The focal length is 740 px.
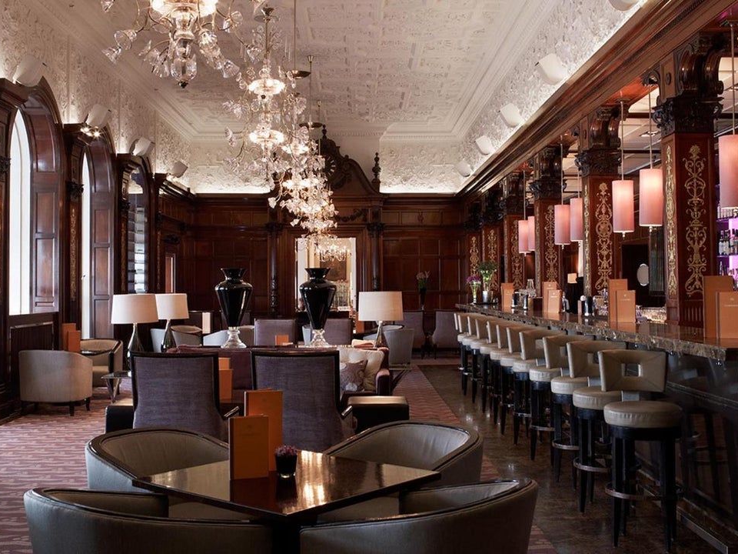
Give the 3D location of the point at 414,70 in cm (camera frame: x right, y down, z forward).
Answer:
(79, -355, 1273)

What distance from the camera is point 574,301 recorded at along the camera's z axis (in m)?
14.8

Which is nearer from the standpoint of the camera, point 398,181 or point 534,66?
point 534,66

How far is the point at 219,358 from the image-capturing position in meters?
5.36

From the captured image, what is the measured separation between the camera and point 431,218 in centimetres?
1703

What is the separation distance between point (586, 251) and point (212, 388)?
15.4ft

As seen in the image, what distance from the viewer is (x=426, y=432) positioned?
337cm

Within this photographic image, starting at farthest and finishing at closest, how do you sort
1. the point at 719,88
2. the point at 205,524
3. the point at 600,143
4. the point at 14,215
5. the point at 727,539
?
the point at 14,215
the point at 600,143
the point at 719,88
the point at 727,539
the point at 205,524

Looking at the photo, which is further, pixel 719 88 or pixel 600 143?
pixel 600 143

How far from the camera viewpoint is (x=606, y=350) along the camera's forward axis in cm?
464

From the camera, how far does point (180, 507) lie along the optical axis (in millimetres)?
3148

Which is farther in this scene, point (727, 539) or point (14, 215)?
point (14, 215)

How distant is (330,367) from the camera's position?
4.60m

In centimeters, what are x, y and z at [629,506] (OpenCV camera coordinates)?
(160, 141, 453)

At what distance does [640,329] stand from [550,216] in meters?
5.34

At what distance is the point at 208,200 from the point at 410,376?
23.4ft

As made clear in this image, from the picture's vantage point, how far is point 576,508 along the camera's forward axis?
189 inches

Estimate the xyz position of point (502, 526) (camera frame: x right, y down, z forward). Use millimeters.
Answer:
(381, 712, 2109)

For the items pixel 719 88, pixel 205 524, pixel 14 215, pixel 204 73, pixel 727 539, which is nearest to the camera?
pixel 205 524

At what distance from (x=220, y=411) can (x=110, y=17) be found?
7.24 m

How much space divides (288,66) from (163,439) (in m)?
9.12

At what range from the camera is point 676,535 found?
13.7 ft

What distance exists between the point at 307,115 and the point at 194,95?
2455 mm
